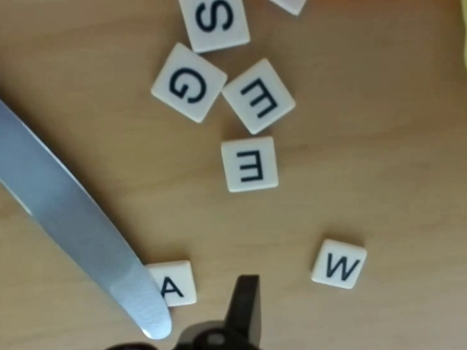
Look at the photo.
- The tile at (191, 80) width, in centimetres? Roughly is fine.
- 2 cm.
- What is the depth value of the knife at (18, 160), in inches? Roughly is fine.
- 6 in.
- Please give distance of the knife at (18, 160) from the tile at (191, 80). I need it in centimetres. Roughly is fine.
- 6 cm.
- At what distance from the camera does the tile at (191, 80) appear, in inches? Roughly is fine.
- 6 in.
